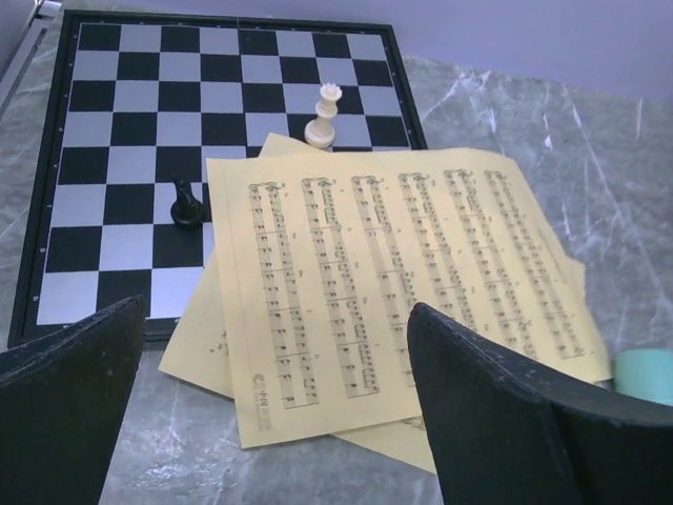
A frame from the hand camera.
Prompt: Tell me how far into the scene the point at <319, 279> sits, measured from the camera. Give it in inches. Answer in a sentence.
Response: The estimated depth of the point at <319, 279> from the camera is 12.8 in.

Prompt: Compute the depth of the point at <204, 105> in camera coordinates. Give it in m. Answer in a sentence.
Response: Relative to the camera, the point at <204, 105> sits at a depth of 0.376 m.

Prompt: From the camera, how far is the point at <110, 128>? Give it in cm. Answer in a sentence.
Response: The camera sees the point at <110, 128> at a depth of 34.7 cm.

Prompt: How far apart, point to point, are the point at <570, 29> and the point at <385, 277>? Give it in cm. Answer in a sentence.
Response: distance from the point at <570, 29> to the point at <385, 277> is roughly 34.1 cm

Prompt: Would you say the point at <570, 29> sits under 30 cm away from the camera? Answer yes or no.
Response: No.

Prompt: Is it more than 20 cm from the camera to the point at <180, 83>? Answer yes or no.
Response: Yes.

